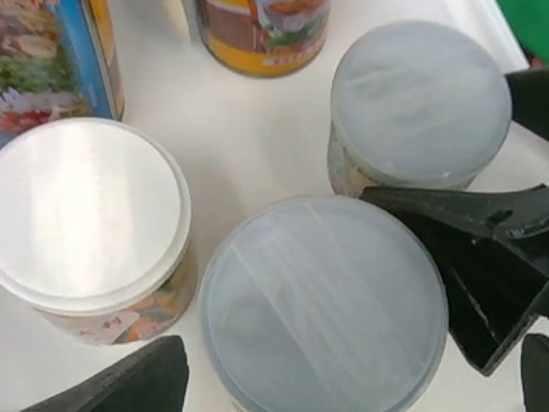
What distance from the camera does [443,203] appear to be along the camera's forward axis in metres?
0.19

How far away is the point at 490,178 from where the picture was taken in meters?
0.28

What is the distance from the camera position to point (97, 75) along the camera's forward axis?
9.26 inches

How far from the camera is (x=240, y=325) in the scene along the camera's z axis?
6.90 inches

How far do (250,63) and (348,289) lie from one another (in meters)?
0.14

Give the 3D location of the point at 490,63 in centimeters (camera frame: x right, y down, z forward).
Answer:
(8.1, -5.4, 22.5)

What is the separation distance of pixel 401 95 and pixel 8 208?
134 millimetres

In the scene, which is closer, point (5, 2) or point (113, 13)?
point (5, 2)

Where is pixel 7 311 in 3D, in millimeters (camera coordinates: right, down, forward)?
(-104, 42, 251)

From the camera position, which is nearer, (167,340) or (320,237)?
(167,340)

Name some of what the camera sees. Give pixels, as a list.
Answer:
- clear-lidded can (320, 314)

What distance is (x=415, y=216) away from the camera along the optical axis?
19.8 cm

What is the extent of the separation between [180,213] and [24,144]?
5.1 centimetres

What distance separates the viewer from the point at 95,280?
0.19m

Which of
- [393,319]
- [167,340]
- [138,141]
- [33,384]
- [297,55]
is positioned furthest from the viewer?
[297,55]

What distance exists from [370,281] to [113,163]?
88mm

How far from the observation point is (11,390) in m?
0.24

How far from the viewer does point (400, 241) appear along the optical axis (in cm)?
18.3
